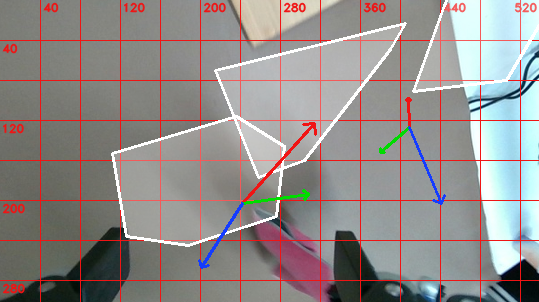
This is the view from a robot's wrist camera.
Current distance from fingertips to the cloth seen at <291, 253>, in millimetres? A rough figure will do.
Approximately 436 millimeters.
